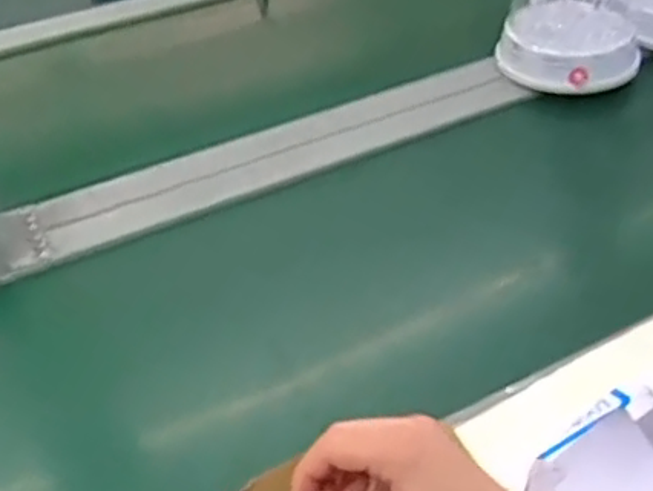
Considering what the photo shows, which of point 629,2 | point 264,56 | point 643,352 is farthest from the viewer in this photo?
point 264,56

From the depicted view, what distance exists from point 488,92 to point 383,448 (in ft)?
1.77

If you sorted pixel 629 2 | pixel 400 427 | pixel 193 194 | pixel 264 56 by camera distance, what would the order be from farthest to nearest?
pixel 264 56 > pixel 629 2 > pixel 193 194 > pixel 400 427

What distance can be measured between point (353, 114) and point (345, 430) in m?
0.52

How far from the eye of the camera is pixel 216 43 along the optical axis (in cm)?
116.2

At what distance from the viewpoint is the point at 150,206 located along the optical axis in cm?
81.1

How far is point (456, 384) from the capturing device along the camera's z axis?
4.409 ft

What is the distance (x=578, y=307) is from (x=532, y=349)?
0.333 feet

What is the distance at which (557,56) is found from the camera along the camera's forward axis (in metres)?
0.87

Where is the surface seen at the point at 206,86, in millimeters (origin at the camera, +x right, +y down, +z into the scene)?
(-168, -222, 1206)

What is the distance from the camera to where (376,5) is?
123.3 centimetres

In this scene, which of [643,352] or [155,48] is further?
[155,48]

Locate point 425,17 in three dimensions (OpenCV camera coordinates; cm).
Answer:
(14.8, -34.1, 127.2)

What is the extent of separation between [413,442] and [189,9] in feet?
2.58

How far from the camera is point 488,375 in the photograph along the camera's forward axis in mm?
1351

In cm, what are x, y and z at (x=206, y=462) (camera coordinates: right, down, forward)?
(-16.9, 30.6, 124.3)

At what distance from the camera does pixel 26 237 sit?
776 millimetres

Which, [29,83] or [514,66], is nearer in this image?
[514,66]

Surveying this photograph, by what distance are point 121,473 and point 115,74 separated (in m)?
0.54

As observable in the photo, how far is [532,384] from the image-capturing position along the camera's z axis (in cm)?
62.9

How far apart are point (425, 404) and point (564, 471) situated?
0.87 metres

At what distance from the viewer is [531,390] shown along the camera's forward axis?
0.62 metres

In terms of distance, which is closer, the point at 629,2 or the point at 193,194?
the point at 193,194
